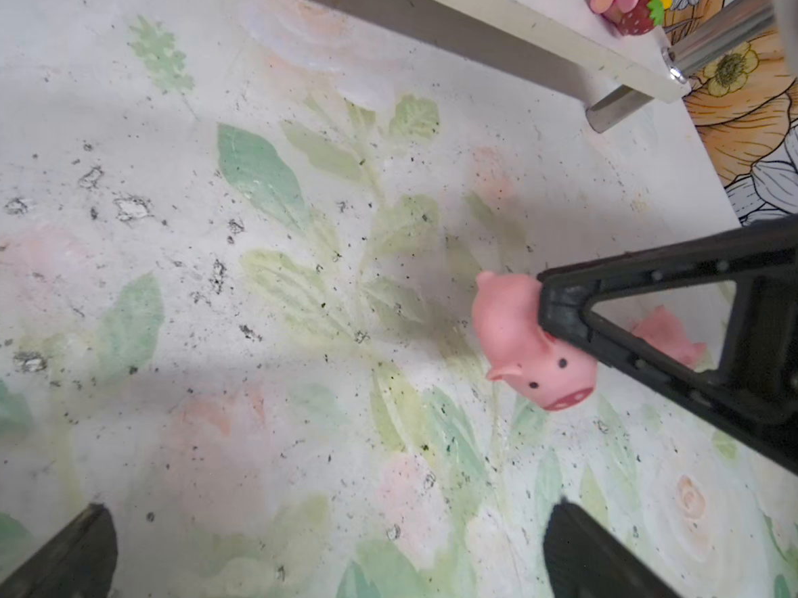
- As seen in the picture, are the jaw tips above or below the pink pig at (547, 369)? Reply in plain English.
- The jaw tips appear below the pink pig at (547, 369) in the picture.
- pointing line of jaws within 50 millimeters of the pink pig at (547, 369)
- No
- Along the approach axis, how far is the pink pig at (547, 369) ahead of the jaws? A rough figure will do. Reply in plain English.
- Counting only the direction the gripper points, the pink pig at (547, 369) is ahead of the jaw tips by 65 millimeters.
